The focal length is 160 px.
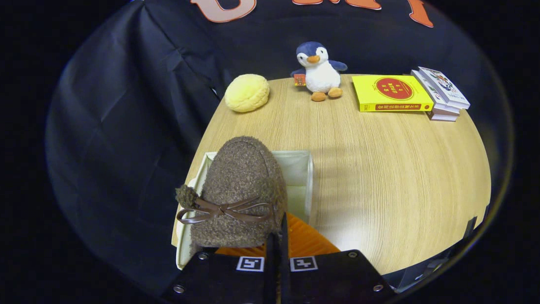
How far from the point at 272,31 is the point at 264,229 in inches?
29.68

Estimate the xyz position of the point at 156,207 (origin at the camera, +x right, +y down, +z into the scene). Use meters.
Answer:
(-0.533, 0.300, 0.567)

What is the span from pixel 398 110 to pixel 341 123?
7.82 inches

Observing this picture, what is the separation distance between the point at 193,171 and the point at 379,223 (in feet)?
1.789

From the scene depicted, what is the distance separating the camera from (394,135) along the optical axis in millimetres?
341

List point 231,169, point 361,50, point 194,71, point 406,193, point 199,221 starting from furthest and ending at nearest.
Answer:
point 194,71
point 361,50
point 406,193
point 231,169
point 199,221

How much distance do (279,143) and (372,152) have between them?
251 mm

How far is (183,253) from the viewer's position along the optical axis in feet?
0.603

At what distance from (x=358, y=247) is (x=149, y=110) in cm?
99.3

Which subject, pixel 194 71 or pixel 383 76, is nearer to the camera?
pixel 383 76

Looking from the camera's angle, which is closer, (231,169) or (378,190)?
(231,169)

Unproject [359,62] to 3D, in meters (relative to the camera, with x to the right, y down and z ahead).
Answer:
(0.383, -0.444, 0.513)

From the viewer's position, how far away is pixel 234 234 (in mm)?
95

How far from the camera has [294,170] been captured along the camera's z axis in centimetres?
25.6

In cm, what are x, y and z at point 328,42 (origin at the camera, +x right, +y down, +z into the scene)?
(23.5, -51.3, 47.6)

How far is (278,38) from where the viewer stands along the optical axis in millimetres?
520

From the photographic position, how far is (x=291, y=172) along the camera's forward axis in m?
0.262

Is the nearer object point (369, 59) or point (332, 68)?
point (332, 68)

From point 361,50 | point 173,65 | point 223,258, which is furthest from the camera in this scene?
point 173,65

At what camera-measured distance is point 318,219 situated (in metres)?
0.301

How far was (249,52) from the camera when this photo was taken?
2.065 feet

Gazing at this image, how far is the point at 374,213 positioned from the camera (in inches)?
10.45

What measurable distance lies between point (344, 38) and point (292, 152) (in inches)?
24.50
